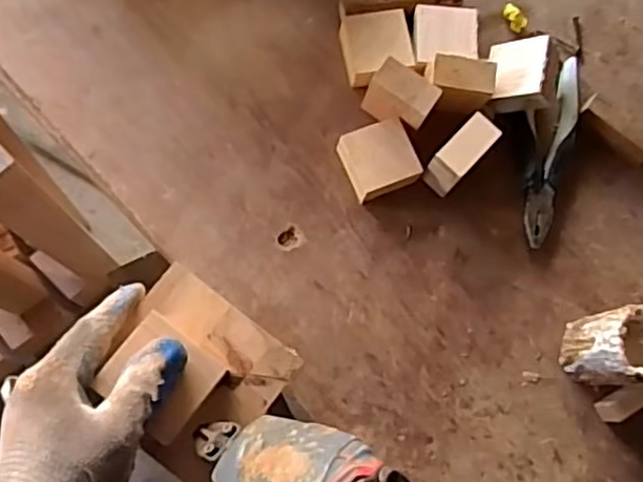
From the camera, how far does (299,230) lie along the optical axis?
0.644 meters

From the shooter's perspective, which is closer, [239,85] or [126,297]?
[126,297]

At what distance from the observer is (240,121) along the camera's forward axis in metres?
0.662

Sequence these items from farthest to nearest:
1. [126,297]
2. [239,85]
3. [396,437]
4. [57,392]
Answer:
[239,85]
[396,437]
[126,297]
[57,392]

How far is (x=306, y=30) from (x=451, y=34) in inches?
5.57

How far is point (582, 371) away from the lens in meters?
0.623

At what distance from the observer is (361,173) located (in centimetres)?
63.8

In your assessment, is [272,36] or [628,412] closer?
[628,412]

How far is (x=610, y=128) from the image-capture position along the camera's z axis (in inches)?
26.38

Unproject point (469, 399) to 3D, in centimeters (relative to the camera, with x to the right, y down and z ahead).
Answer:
(13.7, 14.8, 62.4)

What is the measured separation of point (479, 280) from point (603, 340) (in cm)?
12.6

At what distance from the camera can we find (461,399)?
624 mm

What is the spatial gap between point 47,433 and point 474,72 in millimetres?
475

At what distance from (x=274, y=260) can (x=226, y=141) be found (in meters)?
0.124

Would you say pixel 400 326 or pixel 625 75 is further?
pixel 625 75

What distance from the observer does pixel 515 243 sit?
665 millimetres

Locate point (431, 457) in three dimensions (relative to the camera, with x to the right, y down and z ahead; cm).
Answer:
(10.0, 19.7, 60.6)

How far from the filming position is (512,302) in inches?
25.60

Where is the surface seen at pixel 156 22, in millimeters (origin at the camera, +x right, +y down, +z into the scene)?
(-160, -210, 677)

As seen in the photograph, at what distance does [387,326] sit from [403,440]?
0.106m

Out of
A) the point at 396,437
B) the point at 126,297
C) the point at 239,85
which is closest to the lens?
the point at 126,297

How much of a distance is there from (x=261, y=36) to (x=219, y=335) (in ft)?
1.165

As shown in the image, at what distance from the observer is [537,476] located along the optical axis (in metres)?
0.613
